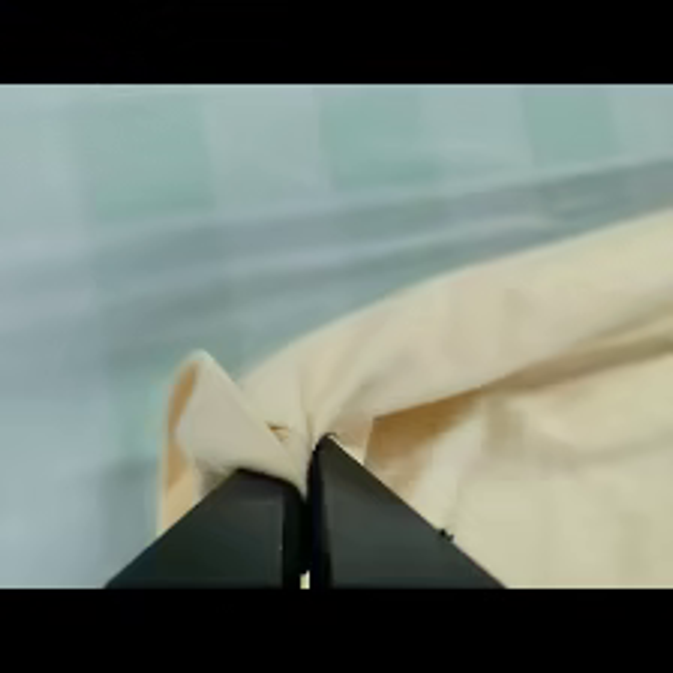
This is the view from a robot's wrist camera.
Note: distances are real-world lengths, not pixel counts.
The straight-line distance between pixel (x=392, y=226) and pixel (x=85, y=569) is 0.145 metres.
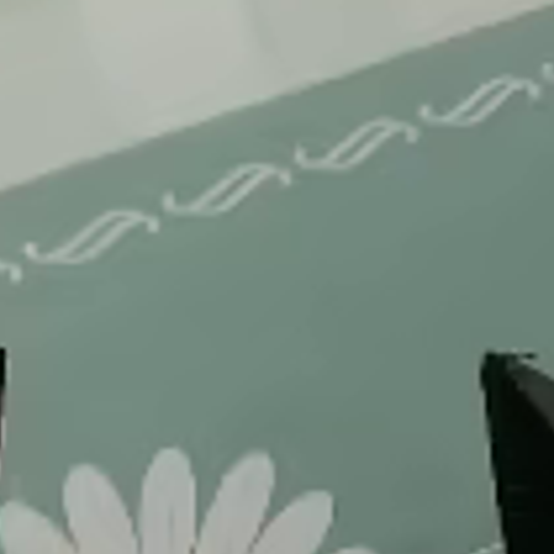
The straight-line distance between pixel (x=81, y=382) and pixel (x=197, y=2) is 0.097 metres.
